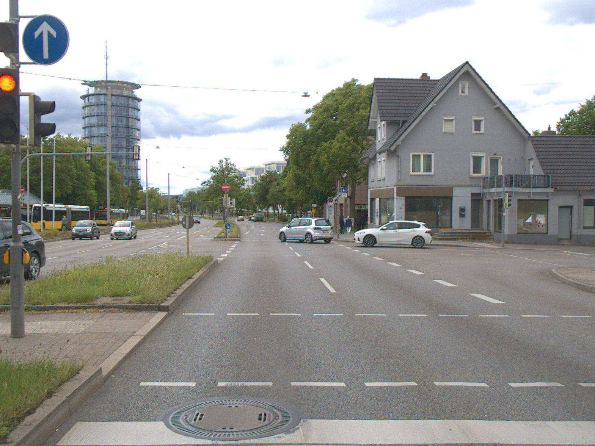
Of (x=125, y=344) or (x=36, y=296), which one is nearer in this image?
(x=125, y=344)

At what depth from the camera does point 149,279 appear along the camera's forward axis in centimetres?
1254

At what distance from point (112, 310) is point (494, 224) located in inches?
1472

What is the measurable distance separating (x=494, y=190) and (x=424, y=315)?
3425 centimetres

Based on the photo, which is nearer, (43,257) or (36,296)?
(36,296)

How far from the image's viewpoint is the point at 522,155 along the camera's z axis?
4453cm

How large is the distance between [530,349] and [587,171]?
38237mm

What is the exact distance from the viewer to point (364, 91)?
201ft

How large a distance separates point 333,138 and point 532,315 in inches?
2032

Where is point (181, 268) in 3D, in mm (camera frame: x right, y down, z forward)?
(-2831, 1040, 14818)

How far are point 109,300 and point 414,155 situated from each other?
36.7m

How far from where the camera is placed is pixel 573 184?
4047 cm

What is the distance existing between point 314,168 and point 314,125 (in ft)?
13.1

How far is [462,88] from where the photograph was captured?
46671 mm

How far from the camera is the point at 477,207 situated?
45.0 meters

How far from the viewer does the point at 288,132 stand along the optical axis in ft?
209

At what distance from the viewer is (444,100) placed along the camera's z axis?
44134mm

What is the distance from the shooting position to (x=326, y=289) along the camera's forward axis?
13.6 m

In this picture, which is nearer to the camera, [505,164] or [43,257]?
[43,257]

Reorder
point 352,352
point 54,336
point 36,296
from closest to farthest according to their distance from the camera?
1. point 352,352
2. point 54,336
3. point 36,296

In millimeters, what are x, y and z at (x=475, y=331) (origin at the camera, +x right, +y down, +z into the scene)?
(2490, 1448, 8643)

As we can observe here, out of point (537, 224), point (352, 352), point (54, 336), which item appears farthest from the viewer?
point (537, 224)

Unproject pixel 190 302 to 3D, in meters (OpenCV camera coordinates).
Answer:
(-1.93, 1.38, 11.08)
